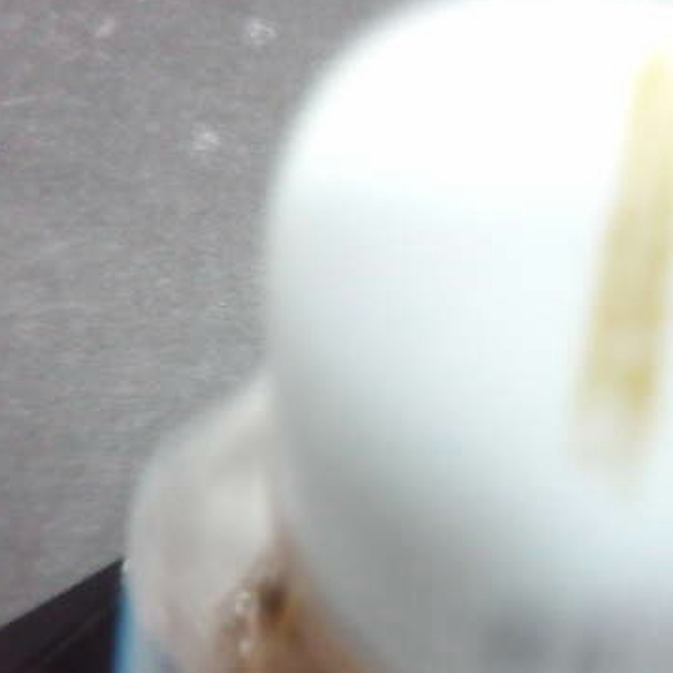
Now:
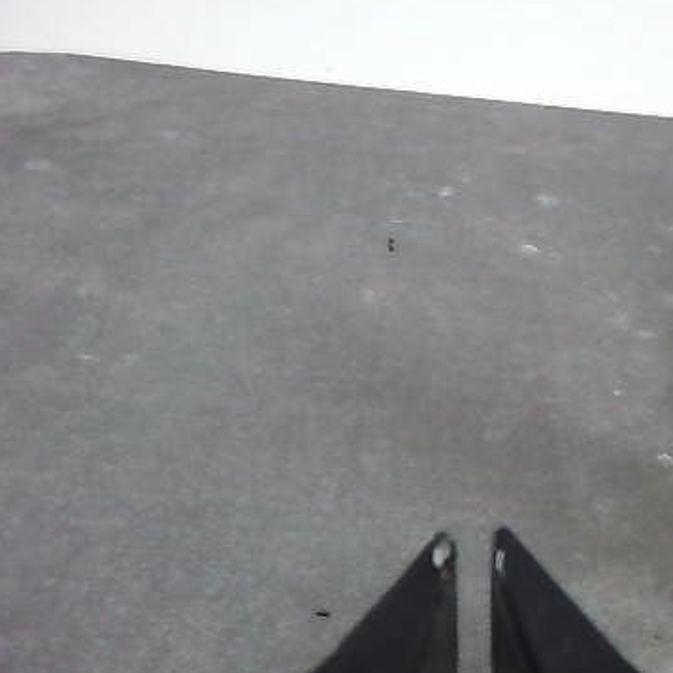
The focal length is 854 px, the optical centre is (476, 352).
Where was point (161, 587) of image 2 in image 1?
out of view
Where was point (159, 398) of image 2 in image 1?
out of view
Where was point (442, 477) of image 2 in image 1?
out of view
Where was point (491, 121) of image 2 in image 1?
out of view
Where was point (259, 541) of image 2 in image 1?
out of view
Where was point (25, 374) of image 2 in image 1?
out of view
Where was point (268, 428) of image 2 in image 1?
out of view
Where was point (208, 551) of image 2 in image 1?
out of view
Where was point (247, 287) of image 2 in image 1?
out of view
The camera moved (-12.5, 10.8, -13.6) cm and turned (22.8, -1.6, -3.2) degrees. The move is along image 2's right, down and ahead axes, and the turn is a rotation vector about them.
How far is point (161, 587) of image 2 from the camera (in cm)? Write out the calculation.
Match in image 1: out of view, so can't triangulate
Estimated depth ≈ 26.3 cm
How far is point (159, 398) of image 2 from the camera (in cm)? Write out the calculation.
Match in image 1: out of view, so can't triangulate
Estimated depth ≈ 33.6 cm
